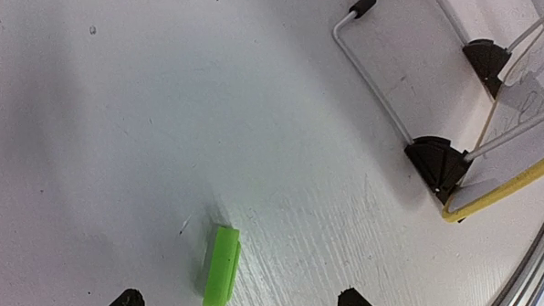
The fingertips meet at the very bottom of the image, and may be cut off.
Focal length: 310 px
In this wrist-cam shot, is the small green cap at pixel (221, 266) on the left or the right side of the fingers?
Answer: Left
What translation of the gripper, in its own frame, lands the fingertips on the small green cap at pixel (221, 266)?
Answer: 1.2 cm left, 2.7 cm down and 4.3 cm forward
